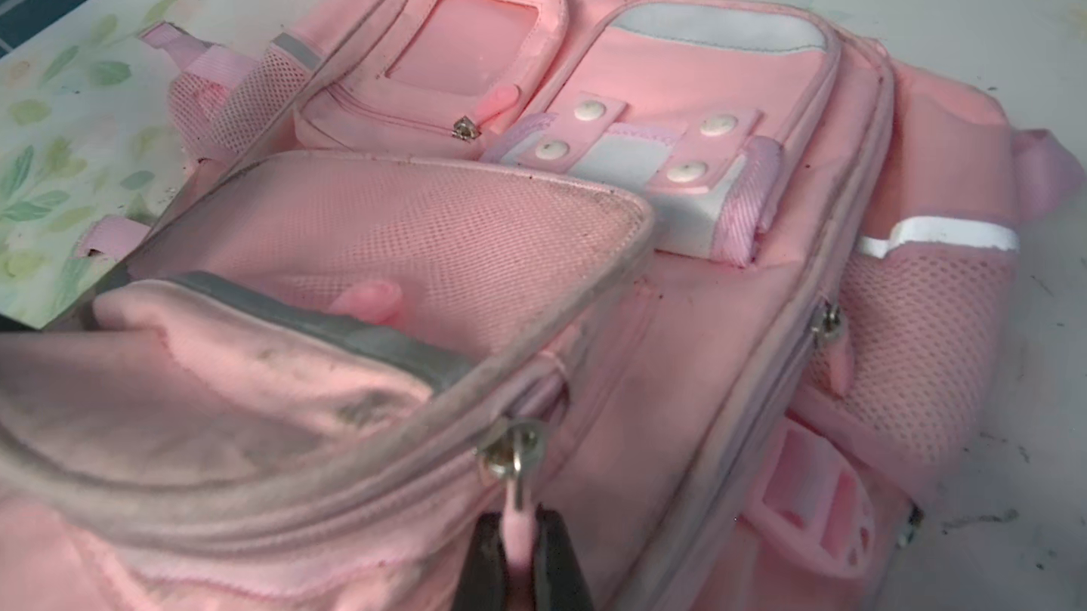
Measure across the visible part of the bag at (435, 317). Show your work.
Physical span ~ 28.6 cm
Endpoints: (60, 317), (1002, 317)
Span in pixels = 1002 - 60 = 942 px
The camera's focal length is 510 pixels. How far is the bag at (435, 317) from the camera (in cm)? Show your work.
Depth = focal length * physical span / span in pixels = 510 * 28.6 / 942 = 15.5 cm
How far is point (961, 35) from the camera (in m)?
0.298
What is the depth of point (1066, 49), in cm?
28.2
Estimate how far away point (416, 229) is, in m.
0.167
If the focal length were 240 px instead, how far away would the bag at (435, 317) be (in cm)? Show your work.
Depth = focal length * physical span / span in pixels = 240 * 28.6 / 942 = 7.3 cm
